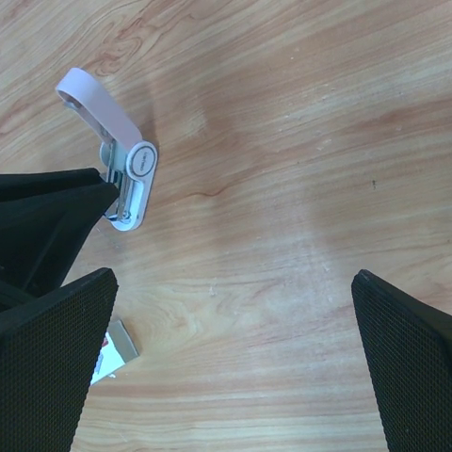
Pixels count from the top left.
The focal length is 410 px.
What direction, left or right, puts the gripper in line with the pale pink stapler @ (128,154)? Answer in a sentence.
The side of the gripper that the pale pink stapler @ (128,154) is on is the left.
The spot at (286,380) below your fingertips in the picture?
Yes.
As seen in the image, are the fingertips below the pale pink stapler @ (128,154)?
Yes.
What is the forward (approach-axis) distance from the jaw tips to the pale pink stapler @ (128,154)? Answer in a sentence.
In the gripper's forward direction, the gap from the tips to the pale pink stapler @ (128,154) measures 11.5 centimeters.
